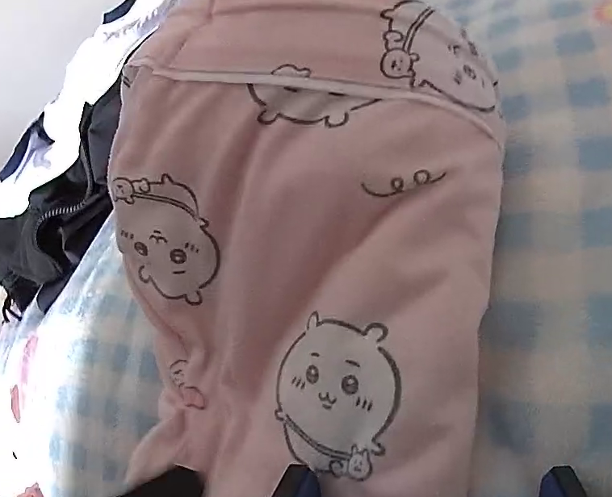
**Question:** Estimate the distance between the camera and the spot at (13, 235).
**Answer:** 50.0 centimetres.

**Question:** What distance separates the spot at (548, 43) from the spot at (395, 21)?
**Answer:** 9.1 centimetres.

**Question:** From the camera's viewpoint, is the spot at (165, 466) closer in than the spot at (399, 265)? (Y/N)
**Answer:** N.

